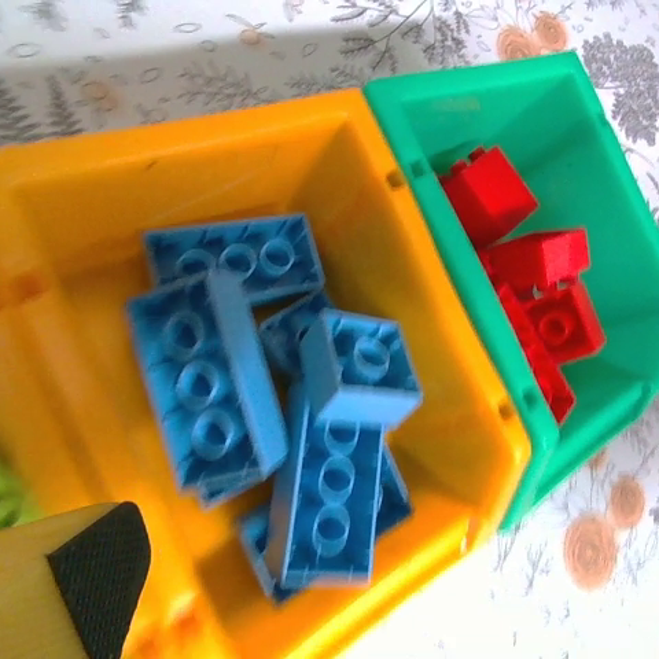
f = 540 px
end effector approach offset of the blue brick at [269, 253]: 14 centimetres
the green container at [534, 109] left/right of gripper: Right
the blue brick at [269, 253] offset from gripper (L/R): 5 centimetres left
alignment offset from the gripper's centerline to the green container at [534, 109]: 6 centimetres right; 6 centimetres up
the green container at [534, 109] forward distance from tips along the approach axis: 20 centimetres
